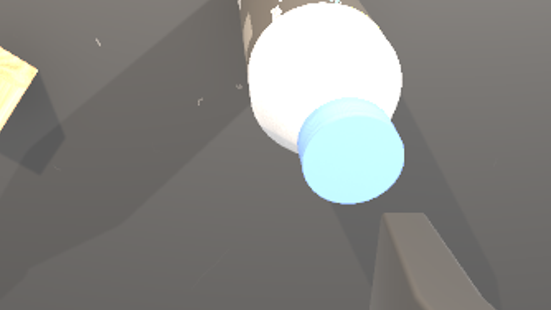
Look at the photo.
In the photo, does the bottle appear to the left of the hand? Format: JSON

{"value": false}

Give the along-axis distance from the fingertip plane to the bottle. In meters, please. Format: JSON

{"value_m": 0.114}

